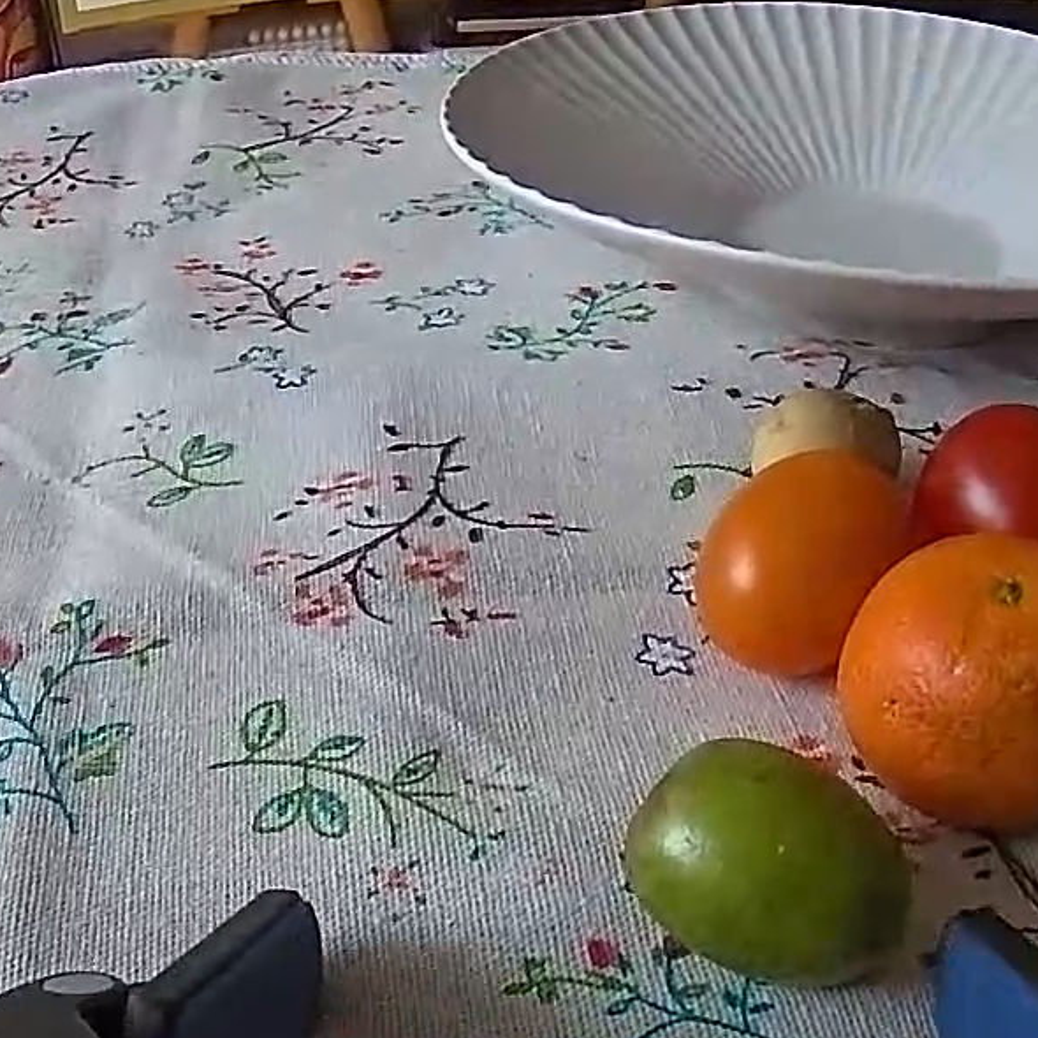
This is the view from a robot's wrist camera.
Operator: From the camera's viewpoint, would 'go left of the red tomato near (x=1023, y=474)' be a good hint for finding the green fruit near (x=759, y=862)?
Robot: Yes.
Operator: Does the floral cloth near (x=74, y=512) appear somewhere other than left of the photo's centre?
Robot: No.
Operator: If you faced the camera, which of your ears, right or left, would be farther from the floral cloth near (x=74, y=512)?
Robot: Left.
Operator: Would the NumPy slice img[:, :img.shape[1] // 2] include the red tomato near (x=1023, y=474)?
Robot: No.
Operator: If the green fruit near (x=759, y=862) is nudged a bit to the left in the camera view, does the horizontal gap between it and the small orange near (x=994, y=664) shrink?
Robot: No.
